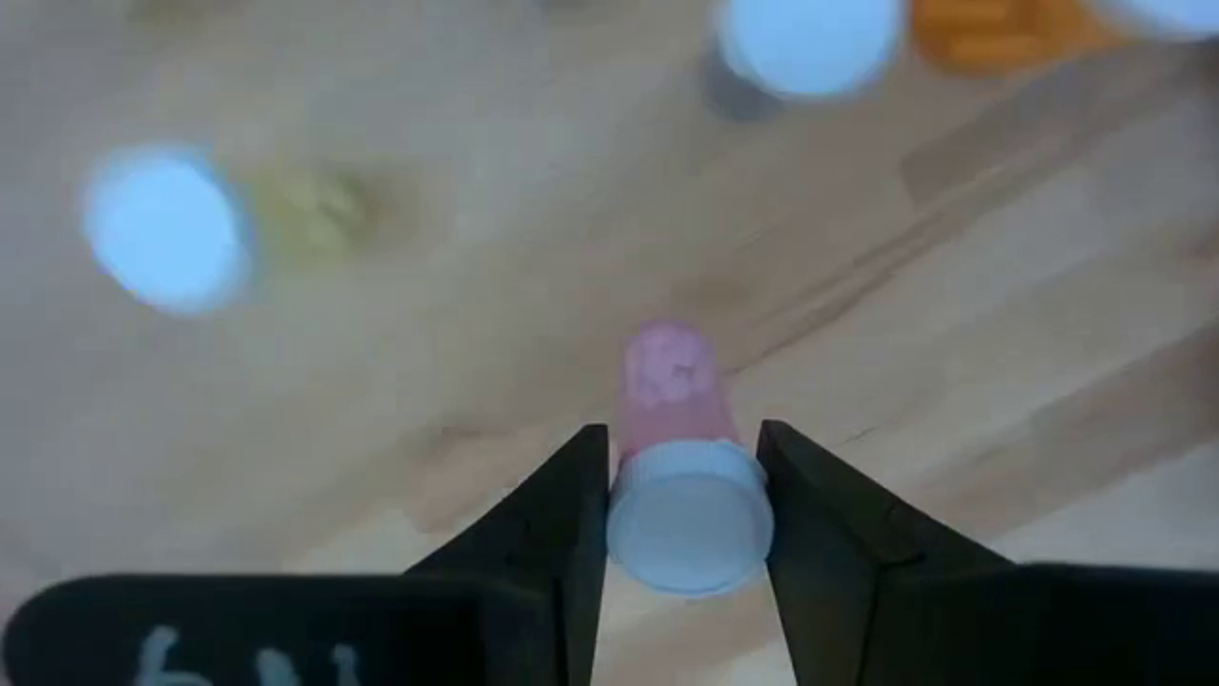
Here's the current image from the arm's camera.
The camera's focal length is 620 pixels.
Q: Suppose the photo is turned upside down. Does the round white cap located at (692, 517) end up nearer the top than the yellowish bottle located at (983, 37)?
A: yes
Q: If this picture were projected onto a translucent screen, which side would the yellowish bottle located at (983, 37) be on for someone watching from behind it: right or left?
A: left
Q: Cutting the photo along a vertical line between the round white cap located at (692, 517) and the yellowish bottle located at (983, 37), which half, right or left, would the round white cap located at (692, 517) end up in?
A: left
Q: If a function returns true when its first argument is nearer the camera, does `check(the round white cap located at (692, 517), the yellowish bottle located at (983, 37))` return true?
A: yes
Q: If the picture were mirrored top-to-bottom, would the round white cap located at (692, 517) then sit nearer the top edge than the yellowish bottle located at (983, 37)?
A: yes
